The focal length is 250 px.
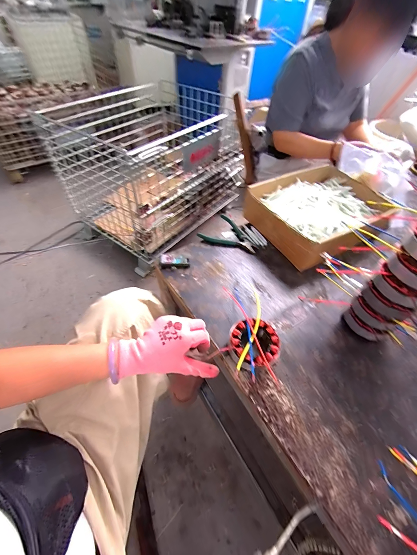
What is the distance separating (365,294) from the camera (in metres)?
0.442

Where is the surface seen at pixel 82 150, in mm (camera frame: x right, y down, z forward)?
(-604, -610, 1194)

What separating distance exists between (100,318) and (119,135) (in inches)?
51.78

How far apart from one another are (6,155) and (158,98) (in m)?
1.104

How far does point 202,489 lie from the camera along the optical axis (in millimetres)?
748

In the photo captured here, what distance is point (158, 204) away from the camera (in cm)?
107.0

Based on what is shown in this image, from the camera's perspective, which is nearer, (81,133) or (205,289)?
(205,289)

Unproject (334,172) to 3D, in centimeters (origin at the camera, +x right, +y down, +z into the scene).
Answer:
(37.1, -30.8, 73.3)

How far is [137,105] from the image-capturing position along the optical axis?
1.355 metres

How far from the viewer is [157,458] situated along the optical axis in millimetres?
787

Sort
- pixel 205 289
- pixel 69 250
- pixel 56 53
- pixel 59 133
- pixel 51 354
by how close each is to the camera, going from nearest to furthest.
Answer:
pixel 51 354 → pixel 205 289 → pixel 59 133 → pixel 69 250 → pixel 56 53

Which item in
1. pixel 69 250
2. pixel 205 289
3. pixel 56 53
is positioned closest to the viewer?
pixel 205 289

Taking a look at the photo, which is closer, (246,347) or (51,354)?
(51,354)

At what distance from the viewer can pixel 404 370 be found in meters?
0.446

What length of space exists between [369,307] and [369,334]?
0.063 m

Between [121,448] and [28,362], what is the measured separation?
195mm

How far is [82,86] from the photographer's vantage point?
2040mm

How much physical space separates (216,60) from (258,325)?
4.848 feet

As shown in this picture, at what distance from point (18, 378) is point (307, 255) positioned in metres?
0.551

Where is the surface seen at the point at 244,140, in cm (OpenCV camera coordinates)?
(17.1, -64.7, 117.5)

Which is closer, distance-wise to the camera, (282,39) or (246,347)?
(246,347)

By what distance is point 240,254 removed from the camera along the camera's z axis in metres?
0.600

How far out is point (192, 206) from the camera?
1.240 metres
